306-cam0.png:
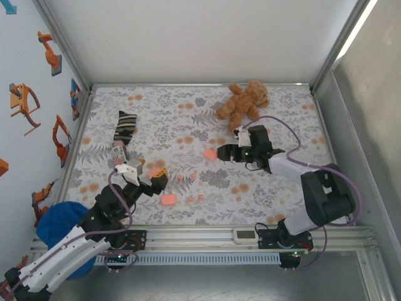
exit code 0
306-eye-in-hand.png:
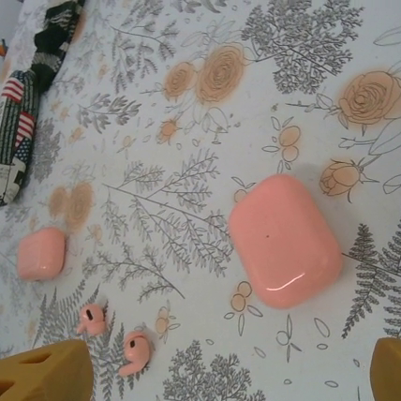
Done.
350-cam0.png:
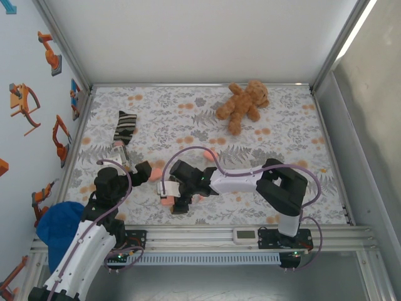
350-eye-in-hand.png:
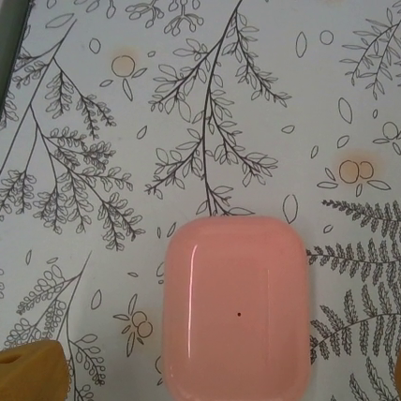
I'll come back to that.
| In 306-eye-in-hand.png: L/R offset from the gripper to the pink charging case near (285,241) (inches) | right by 0.9 |
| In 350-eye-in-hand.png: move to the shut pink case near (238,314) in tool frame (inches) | right by 0.1, up by 0.0 and forward by 0.6 |
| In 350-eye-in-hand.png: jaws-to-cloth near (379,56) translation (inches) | right by 2.4, up by 2.6 and forward by 3.7 |
